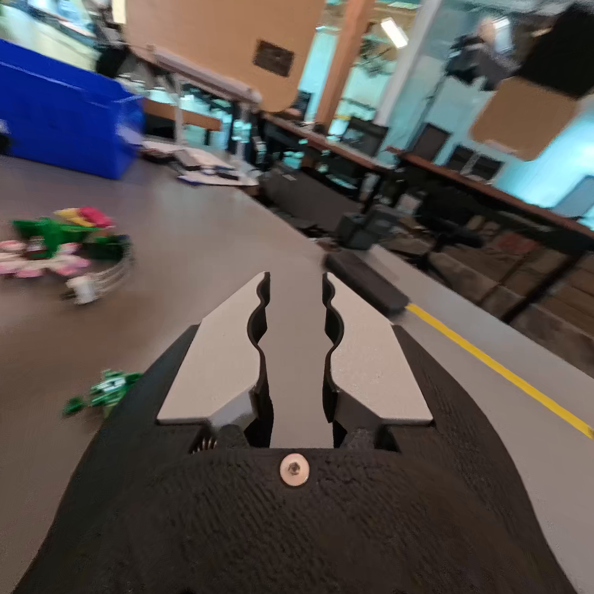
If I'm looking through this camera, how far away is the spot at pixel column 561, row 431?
263mm
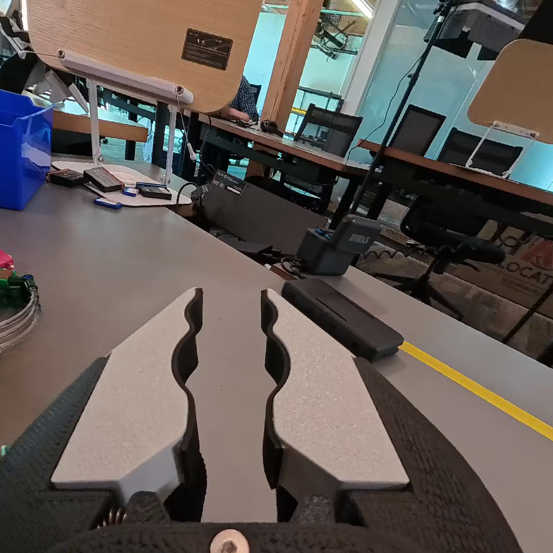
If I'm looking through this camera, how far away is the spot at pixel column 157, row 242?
419mm
